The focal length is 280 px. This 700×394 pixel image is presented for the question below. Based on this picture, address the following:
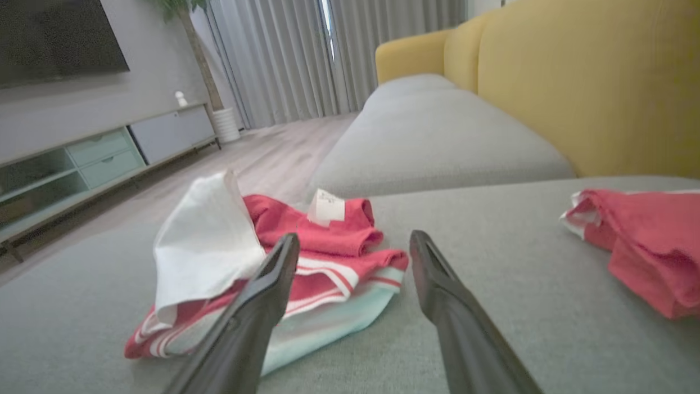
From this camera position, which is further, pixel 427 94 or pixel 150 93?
pixel 150 93

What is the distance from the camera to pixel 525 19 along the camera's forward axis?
806 millimetres

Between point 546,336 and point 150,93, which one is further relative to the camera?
point 150,93

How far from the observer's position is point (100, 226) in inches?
63.10

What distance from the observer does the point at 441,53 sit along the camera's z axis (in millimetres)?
2411

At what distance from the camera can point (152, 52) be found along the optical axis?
2677 mm

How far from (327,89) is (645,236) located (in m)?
3.697

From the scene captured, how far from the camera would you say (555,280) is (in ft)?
0.684

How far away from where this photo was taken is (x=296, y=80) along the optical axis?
359.4 centimetres

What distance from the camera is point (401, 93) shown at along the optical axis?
65.83 inches

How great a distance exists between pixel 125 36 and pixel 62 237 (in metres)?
1.861

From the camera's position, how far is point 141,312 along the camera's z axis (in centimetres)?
26.0

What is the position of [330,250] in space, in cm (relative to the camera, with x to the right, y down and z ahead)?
(-1.6, 4.4, 22.7)

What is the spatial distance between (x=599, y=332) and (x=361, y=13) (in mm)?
3670

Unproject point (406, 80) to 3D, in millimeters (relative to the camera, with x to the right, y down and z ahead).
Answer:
(443, -915, 2256)

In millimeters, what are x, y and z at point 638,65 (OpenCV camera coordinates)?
(435, -201, 409)

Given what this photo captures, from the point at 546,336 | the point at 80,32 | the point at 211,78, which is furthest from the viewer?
the point at 211,78

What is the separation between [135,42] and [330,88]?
1.982 metres

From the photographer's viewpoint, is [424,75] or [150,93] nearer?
[424,75]

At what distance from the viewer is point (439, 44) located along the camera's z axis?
238.4 centimetres

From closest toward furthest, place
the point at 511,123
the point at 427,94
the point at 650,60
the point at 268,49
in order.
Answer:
the point at 650,60 → the point at 511,123 → the point at 427,94 → the point at 268,49

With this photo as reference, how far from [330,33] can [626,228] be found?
3680mm

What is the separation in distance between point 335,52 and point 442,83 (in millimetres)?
2069
